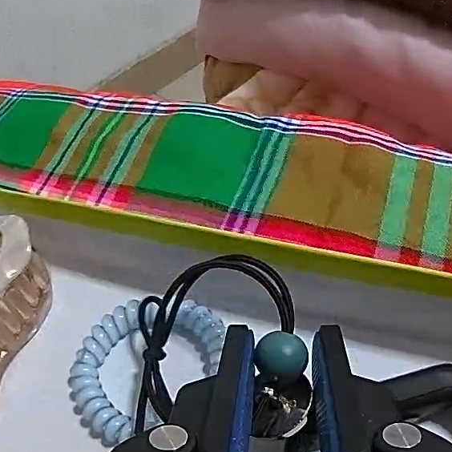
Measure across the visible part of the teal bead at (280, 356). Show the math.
Physical span ≈ 1.2 cm
Endpoints: (276, 380), (286, 332)
Apparent span = √((286 - 276)² + (380 - 332)²) = 49 px
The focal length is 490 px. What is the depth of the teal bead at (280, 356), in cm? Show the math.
Distance from the camera = focal length · physical span / apparent span = 490 · 1.2 / 49 = 12.0 cm
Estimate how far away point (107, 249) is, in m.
0.163
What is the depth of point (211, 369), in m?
0.143
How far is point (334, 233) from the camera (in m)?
0.177
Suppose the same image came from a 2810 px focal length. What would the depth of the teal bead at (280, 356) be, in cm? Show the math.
Distance from the camera = focal length · physical span / apparent span = 2810 · 1.2 / 49 = 68.8 cm
